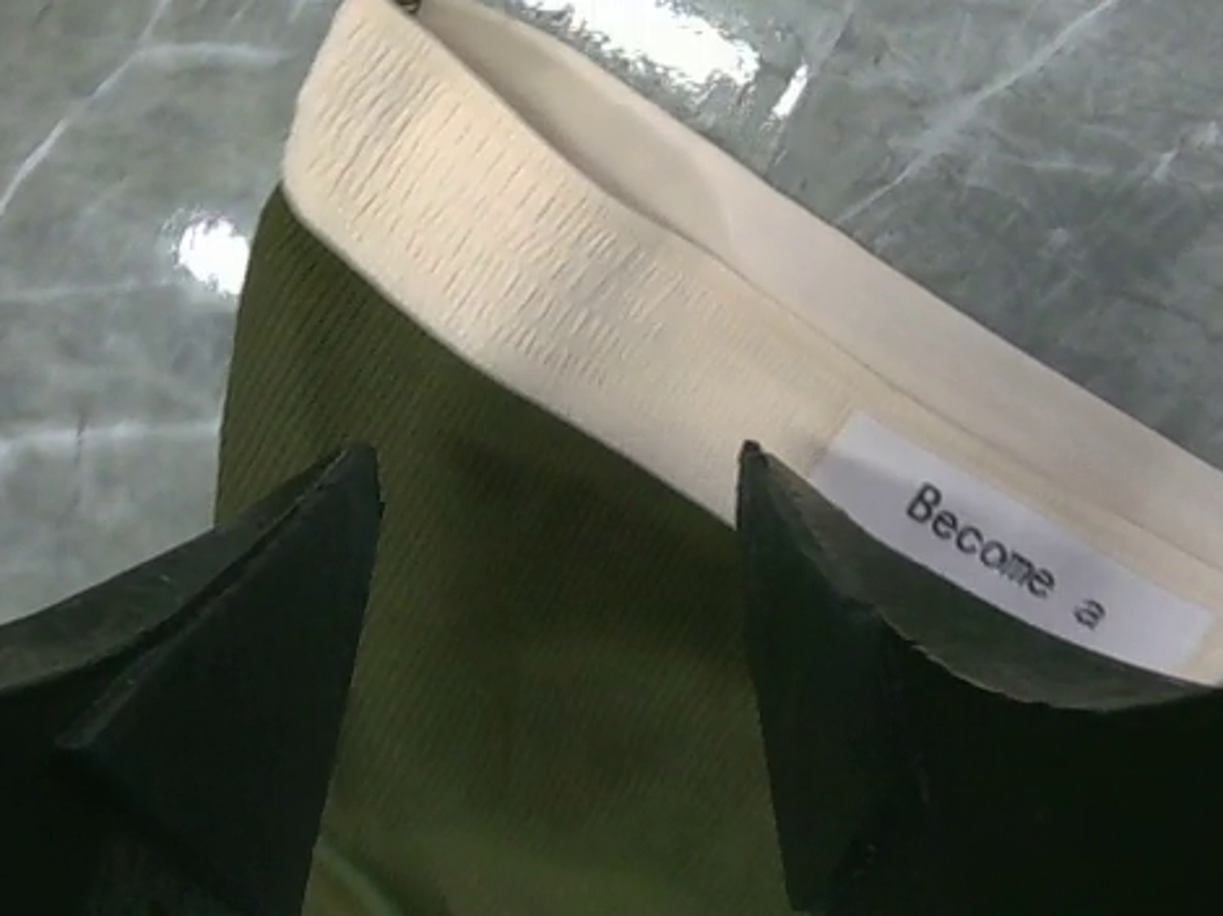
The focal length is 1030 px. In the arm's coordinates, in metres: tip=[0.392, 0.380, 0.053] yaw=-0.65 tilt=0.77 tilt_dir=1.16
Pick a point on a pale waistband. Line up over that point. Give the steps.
Pale waistband: pixel (594, 290)
Where the gripper would land: (586, 443)
Error right in the image ≈ 0.002 m
Error up in the image ≈ 0.025 m
Image right, in the arm's axes = (cos(yaw), sin(yaw)) = (cos(-0.65), sin(-0.65)) = (0.796, -0.605)
Image up, in the arm's axes = (-sin(yaw), cos(yaw)) = (0.605, 0.796)
Move = error right × image right + error up × image up = 0.002 × (0.796, -0.605) + 0.025 × (0.605, 0.796) = (0.017, 0.019) m
Target = tip + move = (0.392, 0.380) + (0.017, 0.019) = (0.409, 0.399) m
Distance to move = √(0.017² + 0.019²) = 0.025 m
Already lined up (within 0.02 m)? 0.025 ≥ 0.02, so no
